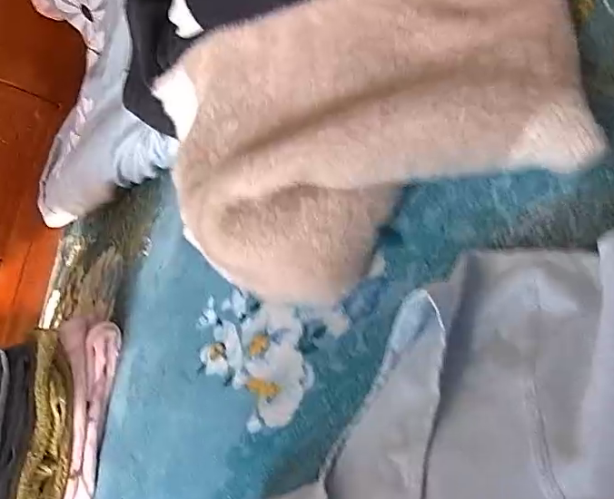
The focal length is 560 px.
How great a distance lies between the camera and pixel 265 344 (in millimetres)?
393

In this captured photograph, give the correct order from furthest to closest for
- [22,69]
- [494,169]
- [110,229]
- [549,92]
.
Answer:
[22,69] → [110,229] → [494,169] → [549,92]

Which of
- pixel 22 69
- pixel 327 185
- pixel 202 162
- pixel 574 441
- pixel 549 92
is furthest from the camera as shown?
pixel 22 69

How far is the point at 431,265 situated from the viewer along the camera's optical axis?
288 mm

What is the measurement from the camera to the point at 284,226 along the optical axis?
0.34m

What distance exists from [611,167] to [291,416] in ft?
0.79

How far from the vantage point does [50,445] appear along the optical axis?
558mm

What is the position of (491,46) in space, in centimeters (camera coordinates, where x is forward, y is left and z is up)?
(24.6, -8.5, 10.2)

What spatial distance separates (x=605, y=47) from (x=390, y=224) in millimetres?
161

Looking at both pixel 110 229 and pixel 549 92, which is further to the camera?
pixel 110 229

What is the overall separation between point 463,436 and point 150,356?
1.352 ft

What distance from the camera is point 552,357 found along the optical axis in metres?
0.20

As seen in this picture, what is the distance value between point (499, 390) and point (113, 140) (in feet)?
2.14

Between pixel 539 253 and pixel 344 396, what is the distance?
14.1 cm

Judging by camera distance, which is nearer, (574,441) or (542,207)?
(574,441)

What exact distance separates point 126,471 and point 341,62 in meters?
0.45

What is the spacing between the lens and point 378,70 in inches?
11.02

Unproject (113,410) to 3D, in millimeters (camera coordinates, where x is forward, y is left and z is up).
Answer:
(606, 228, -180)

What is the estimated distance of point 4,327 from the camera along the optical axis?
102.2 cm

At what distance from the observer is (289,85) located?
1.044 ft

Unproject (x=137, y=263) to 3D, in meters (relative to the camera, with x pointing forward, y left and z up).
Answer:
(0.677, 0.209, -0.011)

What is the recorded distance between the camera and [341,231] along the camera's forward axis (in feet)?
1.08
